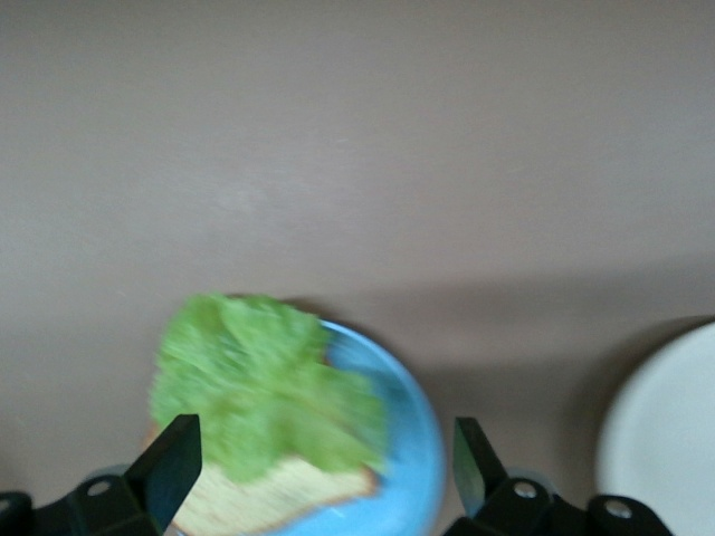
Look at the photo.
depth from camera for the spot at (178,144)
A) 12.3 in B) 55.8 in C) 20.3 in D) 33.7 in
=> A
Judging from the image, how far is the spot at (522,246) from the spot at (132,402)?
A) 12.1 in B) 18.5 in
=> A
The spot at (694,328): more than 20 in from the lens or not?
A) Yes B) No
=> B
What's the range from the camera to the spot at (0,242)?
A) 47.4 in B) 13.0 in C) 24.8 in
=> B
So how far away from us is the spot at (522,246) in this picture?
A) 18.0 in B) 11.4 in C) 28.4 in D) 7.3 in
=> B
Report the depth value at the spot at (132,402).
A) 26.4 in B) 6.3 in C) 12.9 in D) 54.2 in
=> C
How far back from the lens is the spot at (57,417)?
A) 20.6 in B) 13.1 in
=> B
